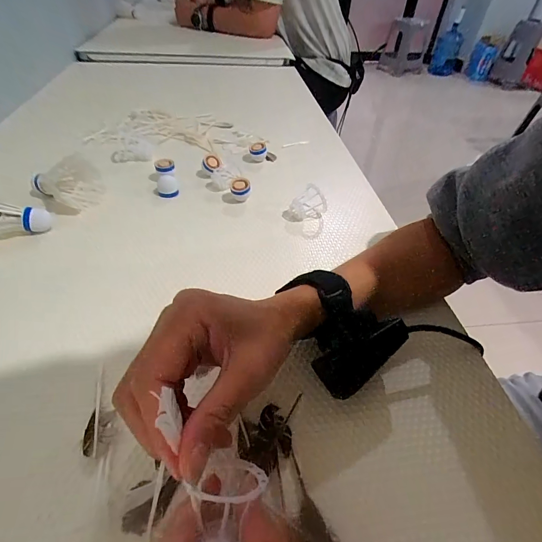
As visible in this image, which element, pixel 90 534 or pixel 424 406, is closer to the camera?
pixel 90 534

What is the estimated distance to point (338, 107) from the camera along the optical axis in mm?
1437

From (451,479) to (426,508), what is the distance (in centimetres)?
2.7

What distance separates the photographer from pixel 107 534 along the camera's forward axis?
0.18 meters

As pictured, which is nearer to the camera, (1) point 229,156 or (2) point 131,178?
(2) point 131,178

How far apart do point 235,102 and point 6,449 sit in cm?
118.2

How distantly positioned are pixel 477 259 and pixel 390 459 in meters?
0.17

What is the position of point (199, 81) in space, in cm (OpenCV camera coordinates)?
(-22.0, -58.2, 99.8)

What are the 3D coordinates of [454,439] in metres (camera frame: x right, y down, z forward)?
(0.131, 0.120, 0.232)

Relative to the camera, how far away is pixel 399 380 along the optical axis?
259mm

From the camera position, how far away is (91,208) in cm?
40.7

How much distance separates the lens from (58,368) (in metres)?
0.25

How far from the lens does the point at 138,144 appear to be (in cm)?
52.9

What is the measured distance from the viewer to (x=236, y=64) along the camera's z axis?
94.9cm

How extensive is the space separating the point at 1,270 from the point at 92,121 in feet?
2.99

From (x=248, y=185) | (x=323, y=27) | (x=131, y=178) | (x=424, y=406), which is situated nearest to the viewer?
(x=424, y=406)

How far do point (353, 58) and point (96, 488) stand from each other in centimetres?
170.0

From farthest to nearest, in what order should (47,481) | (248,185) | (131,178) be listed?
(131,178) → (248,185) → (47,481)

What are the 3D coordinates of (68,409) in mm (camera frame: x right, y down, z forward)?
(-146, 99, 233)

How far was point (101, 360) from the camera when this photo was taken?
0.854 feet

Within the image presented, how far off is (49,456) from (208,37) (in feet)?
4.34

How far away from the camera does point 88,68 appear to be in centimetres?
89.0

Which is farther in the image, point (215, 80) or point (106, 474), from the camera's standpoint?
point (215, 80)
